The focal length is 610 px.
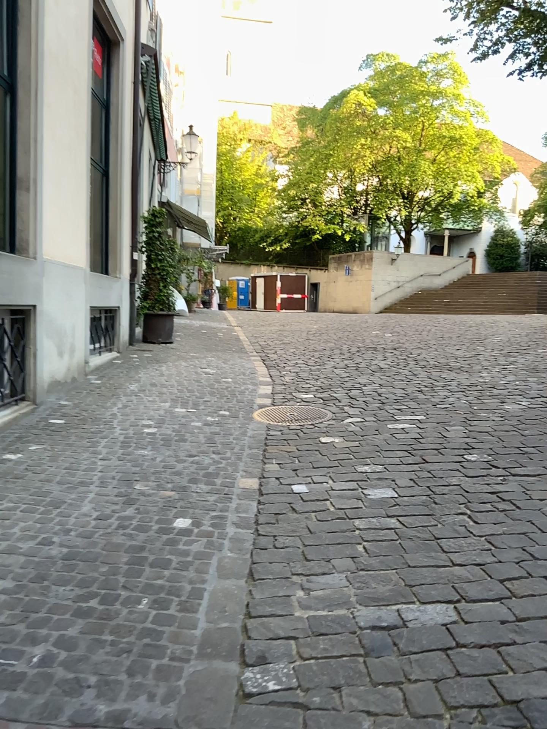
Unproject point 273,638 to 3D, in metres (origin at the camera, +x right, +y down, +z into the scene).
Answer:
(0.00, 0.99, 2.15)

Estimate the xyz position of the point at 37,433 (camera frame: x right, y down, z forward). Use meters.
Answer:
(-1.74, 0.56, 4.48)

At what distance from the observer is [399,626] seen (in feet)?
7.30

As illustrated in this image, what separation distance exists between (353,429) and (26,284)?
2.77 metres

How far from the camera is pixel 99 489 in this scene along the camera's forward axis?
11.4 ft

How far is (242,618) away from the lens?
227 cm

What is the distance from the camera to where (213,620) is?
224cm

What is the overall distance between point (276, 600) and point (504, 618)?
869 millimetres

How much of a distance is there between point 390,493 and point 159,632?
70.7 inches

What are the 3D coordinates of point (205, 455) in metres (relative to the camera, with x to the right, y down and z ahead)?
(-0.46, 0.67, 4.12)

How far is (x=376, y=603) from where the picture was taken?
2.37 meters

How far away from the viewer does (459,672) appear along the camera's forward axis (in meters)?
2.00

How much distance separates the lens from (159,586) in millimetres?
2447

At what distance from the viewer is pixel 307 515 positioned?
321 cm

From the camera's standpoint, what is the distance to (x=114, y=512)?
315 centimetres

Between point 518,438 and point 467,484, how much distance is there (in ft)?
3.72

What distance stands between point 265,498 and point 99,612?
1.31 meters
